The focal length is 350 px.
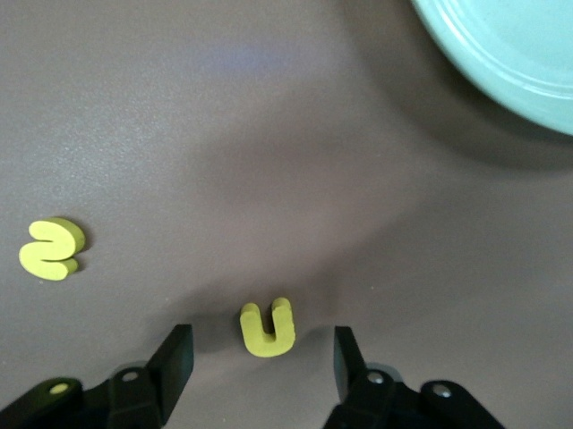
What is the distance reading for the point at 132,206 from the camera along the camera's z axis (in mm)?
146

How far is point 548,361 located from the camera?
6.84 inches

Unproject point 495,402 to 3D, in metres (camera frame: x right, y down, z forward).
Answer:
(0.107, 0.097, 0.177)

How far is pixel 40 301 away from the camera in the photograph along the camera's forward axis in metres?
0.153

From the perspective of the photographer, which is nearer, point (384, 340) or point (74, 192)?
point (74, 192)

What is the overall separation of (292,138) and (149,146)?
0.059 m

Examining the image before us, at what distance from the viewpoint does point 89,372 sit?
0.161 meters

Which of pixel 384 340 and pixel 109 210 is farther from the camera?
pixel 384 340

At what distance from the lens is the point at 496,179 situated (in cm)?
15.2

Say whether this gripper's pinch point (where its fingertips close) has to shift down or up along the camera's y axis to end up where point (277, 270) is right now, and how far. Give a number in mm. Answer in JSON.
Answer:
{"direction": "up", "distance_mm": 35}

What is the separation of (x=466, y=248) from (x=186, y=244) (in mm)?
126

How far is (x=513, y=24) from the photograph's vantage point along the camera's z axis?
0.441 feet

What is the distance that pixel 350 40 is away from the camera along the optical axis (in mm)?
137

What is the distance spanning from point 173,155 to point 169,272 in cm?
5.1

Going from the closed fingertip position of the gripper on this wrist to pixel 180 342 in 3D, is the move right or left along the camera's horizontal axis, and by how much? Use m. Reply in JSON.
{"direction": "left", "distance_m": 0.033}

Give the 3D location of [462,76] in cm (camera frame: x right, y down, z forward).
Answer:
(7.2, -5.8, 14.2)

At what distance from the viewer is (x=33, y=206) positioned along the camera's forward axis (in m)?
0.144

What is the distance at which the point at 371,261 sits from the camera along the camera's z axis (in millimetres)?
158

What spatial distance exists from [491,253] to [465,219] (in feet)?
0.073

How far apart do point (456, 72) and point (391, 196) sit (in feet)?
0.186

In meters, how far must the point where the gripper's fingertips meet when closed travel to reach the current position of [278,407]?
0.037

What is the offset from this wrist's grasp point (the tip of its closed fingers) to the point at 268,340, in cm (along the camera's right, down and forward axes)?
(0.1, -0.3, -0.6)

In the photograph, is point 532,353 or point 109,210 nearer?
point 109,210

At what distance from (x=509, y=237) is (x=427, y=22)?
4.07 inches

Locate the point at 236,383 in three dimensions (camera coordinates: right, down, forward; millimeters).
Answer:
(-25, 81, 167)
